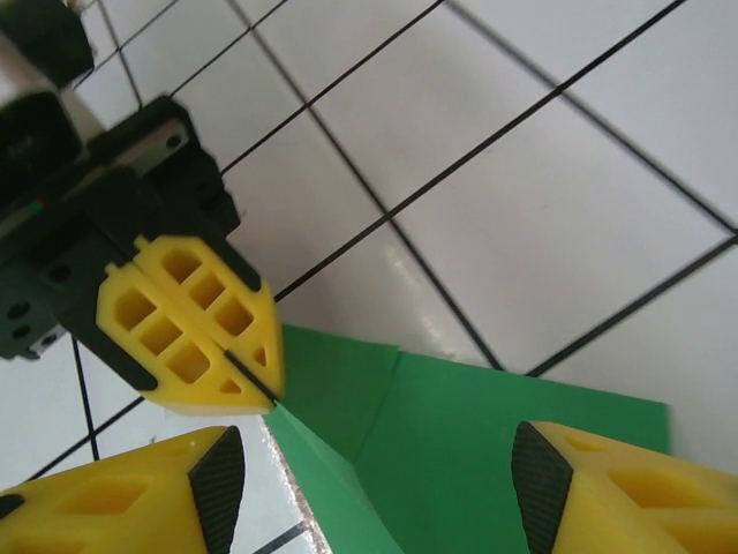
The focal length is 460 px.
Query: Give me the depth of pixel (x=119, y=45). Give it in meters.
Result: 0.386 meters.
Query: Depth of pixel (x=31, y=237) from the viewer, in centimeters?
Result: 13.2 centimeters.
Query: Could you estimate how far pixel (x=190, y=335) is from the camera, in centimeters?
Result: 13.9 centimeters.
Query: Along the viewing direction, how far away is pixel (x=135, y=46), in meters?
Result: 0.374 meters.
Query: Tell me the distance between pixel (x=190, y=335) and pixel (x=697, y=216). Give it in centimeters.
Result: 18.8 centimeters.
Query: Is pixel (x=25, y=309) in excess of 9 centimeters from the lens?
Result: Yes.
